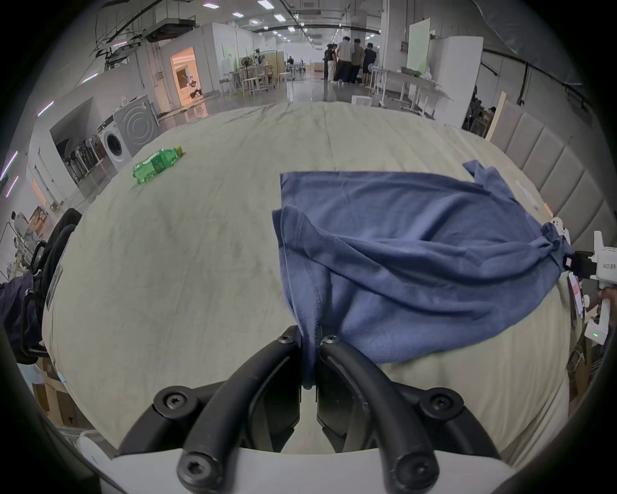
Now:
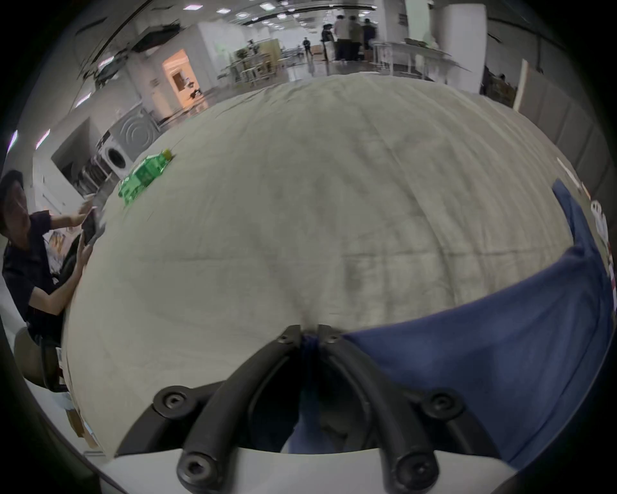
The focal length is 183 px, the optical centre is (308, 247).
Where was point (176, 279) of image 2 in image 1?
[189, 230]
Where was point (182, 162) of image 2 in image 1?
[190, 159]
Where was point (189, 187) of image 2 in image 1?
[199, 177]
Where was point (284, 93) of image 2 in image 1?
[276, 115]
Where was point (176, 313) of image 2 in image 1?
[187, 249]
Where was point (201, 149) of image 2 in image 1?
[207, 152]
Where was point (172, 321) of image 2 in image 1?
[182, 254]
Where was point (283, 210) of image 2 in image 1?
[264, 196]
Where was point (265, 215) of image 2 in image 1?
[253, 198]
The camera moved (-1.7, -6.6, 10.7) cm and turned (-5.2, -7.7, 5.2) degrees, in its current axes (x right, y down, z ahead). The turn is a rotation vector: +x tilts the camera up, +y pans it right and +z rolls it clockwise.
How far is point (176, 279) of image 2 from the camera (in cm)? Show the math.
Same point in image 1: (189, 230)
Lens distortion: too large to triangulate
Estimated depth ≈ 15.2 cm
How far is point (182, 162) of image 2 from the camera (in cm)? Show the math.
Same point in image 1: (190, 159)
Lens distortion: too large to triangulate
Estimated depth ≈ 29.7 cm
